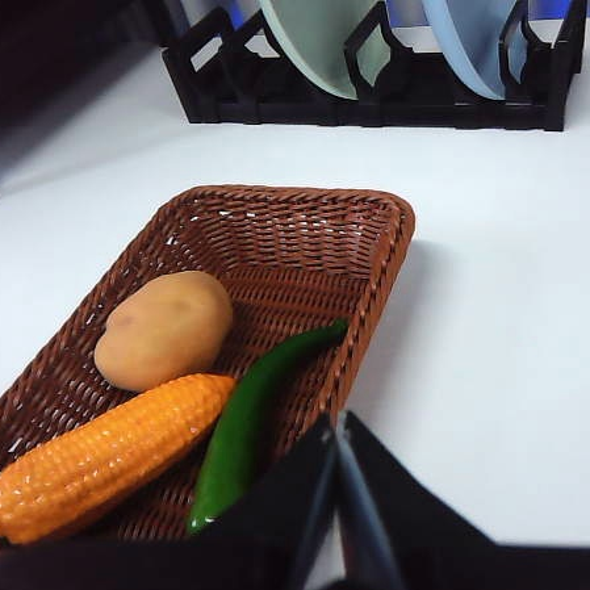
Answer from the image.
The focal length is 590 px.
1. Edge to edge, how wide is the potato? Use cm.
8.4
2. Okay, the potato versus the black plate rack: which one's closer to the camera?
potato
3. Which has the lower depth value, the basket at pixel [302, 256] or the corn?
corn
